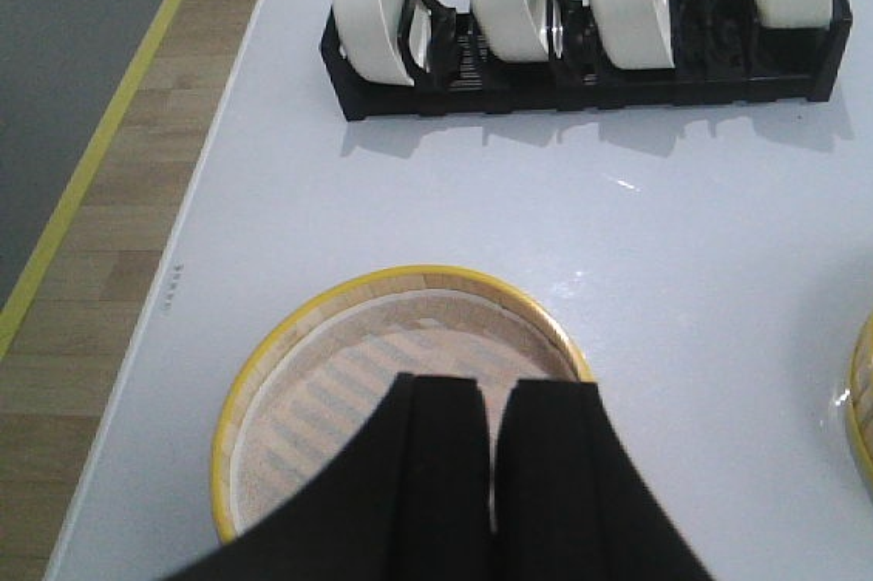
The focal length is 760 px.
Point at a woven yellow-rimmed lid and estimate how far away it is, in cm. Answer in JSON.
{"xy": [314, 380], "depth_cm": 48.8}
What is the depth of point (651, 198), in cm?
57.5
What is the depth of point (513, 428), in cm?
10.2
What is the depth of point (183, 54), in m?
2.21
